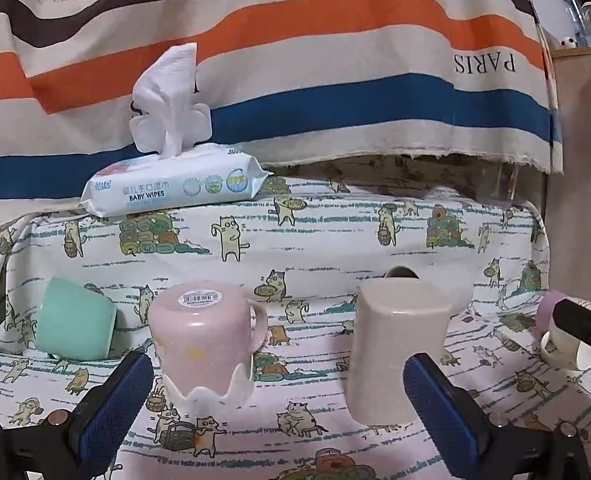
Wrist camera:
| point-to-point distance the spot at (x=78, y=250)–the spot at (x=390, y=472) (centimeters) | 39 |
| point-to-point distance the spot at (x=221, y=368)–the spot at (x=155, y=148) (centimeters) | 28 |
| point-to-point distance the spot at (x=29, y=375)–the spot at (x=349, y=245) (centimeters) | 42 |
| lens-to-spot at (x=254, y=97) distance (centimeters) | 37 |
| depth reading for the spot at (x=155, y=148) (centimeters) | 33 |
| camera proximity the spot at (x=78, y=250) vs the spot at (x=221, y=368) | spot at (x=221, y=368) |
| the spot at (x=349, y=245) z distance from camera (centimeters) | 36 |
